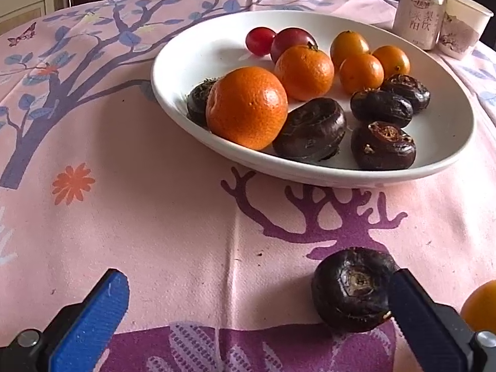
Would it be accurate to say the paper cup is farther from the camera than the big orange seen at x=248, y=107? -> yes
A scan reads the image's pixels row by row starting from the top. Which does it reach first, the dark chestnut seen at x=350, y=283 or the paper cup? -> the paper cup
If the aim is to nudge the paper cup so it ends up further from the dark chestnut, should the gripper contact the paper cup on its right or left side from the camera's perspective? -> left
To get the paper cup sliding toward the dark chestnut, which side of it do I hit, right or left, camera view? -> right
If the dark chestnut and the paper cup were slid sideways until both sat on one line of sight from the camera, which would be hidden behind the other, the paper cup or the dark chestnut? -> the paper cup
